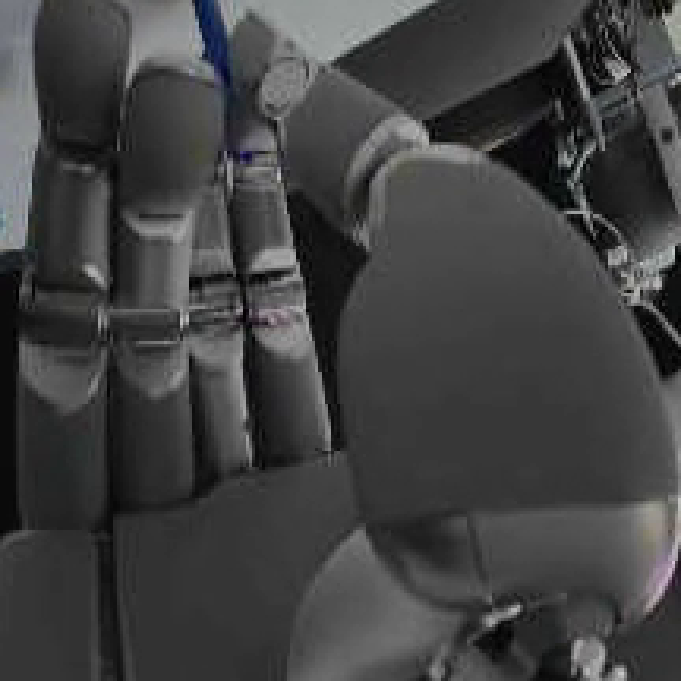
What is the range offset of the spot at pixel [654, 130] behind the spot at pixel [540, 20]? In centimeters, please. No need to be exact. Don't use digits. Sixty-two centimetres.
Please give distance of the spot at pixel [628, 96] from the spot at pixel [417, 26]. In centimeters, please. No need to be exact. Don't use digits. One hundred thirteen centimetres.
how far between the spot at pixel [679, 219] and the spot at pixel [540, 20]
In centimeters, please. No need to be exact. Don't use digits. One hundred four centimetres.
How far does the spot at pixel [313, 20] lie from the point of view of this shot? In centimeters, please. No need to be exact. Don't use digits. Seventeen centimetres.
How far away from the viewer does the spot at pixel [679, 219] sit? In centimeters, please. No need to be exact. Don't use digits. Ninety-nine centimetres.
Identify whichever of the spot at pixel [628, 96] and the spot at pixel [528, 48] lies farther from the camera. The spot at pixel [628, 96].
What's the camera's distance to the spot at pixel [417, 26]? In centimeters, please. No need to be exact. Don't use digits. Twenty-four centimetres.
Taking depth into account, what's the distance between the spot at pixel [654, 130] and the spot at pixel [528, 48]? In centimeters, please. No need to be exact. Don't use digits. Eighty-eight centimetres.
